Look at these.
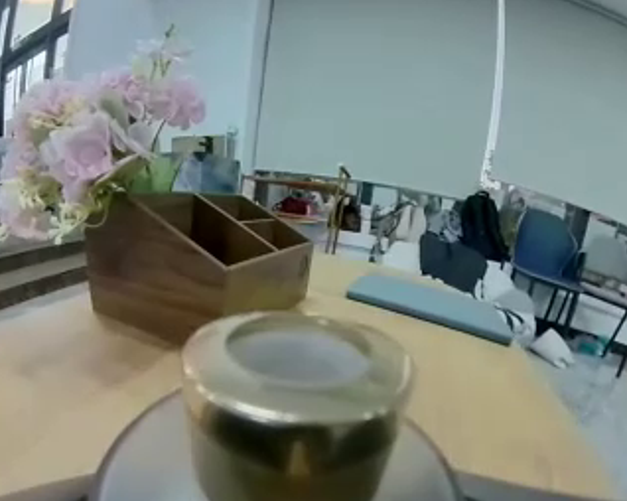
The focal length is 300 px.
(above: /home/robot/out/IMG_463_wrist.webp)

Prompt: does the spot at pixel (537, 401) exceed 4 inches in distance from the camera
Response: Yes

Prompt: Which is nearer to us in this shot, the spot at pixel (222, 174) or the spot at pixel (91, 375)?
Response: The spot at pixel (91, 375)

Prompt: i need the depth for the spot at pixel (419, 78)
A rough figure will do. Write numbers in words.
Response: Seventy-nine inches

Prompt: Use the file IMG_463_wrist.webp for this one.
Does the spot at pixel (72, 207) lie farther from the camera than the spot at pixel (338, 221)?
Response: No

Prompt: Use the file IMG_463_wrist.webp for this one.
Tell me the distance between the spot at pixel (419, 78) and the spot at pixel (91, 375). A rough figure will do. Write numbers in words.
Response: Ninety-six inches

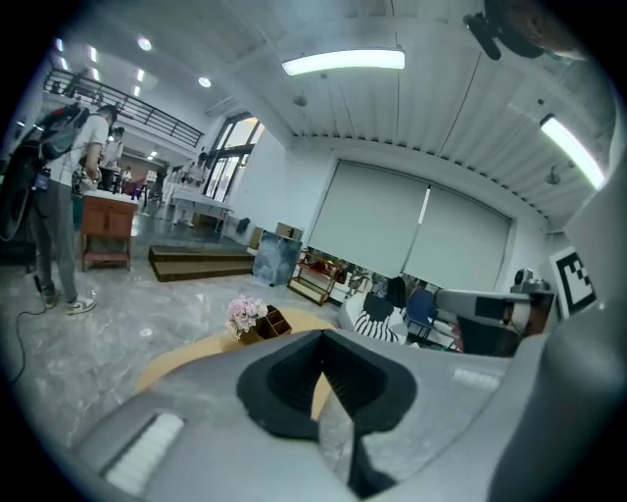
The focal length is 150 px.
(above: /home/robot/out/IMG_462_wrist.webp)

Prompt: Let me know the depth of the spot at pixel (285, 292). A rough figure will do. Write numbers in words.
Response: Eighty-seven inches

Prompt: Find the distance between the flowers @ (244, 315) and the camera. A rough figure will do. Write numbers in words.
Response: Eighteen inches

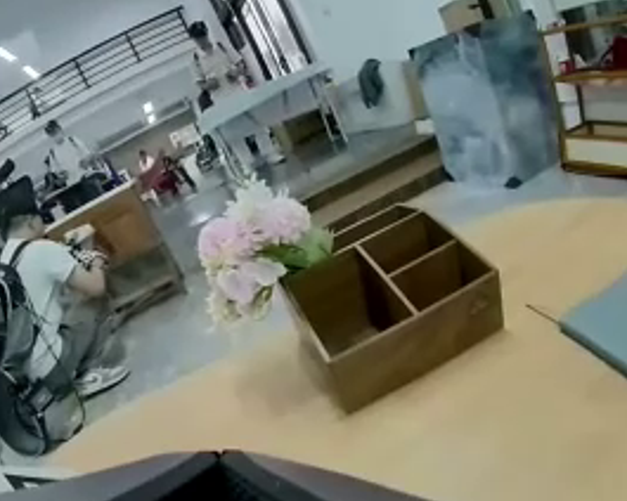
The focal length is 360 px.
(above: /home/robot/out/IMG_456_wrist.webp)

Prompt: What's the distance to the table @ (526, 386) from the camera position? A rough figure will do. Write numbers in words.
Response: Eleven inches

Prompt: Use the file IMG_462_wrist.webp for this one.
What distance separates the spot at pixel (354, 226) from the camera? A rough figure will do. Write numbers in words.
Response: Ninety-six inches

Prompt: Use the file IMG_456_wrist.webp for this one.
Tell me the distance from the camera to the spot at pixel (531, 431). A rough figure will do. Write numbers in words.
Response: Ten inches

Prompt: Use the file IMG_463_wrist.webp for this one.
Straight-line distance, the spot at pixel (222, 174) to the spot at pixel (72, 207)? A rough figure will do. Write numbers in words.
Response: Seventy-five inches

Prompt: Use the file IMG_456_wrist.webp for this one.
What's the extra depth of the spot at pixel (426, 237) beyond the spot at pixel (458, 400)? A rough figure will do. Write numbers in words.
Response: Five inches

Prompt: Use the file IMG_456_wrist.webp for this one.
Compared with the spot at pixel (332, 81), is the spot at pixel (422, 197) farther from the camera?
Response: No

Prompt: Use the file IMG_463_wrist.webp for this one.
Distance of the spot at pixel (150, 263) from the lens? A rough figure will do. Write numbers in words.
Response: Eight inches

